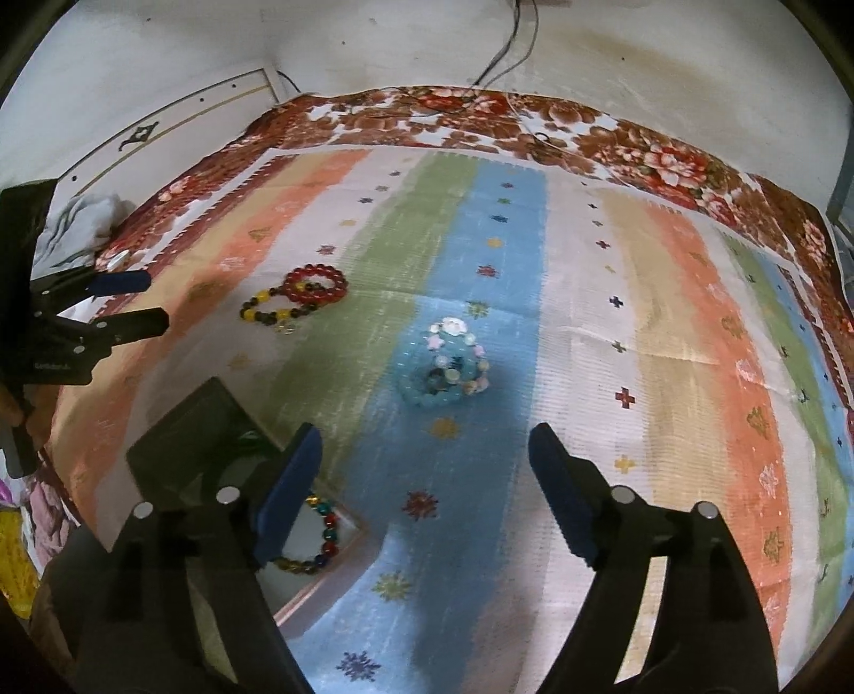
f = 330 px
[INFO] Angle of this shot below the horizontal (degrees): 53 degrees
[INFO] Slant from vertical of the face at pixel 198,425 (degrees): 4 degrees
